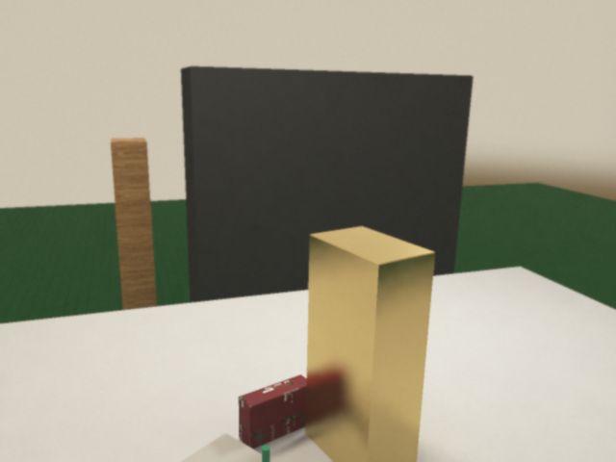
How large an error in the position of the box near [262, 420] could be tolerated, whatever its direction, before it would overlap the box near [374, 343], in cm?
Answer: 0.8 cm
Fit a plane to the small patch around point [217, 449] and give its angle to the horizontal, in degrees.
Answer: 0°
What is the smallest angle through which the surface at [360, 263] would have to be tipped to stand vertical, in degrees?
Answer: 1°
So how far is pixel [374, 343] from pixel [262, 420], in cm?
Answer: 15.2 cm
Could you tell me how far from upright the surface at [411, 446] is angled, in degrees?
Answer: 0°
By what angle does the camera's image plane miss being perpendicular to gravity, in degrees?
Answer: 75°
